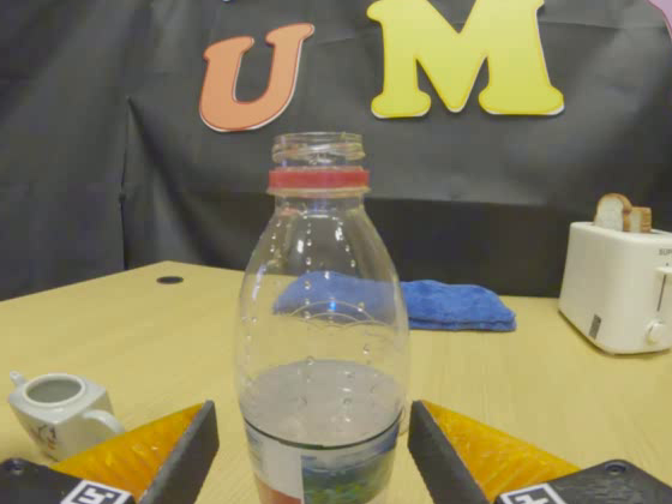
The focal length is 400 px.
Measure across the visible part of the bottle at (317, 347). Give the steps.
True span ~ 5.6 cm
Opposite edges: (235, 347), (407, 347)
Apparent span = 407 - 235 = 172 px
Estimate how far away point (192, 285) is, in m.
0.734
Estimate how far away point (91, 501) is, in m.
0.063
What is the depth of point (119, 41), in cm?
90.6
